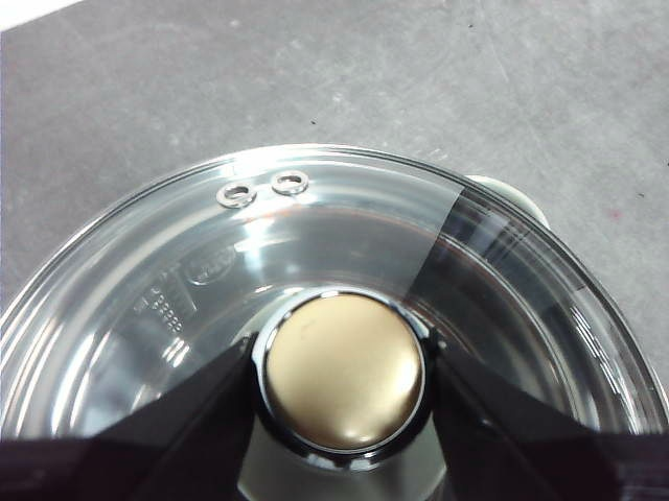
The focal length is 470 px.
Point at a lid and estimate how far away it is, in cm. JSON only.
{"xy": [228, 249], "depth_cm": 18.4}
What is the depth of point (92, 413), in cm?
16.0
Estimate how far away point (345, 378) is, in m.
0.105
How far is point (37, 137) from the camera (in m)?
0.419
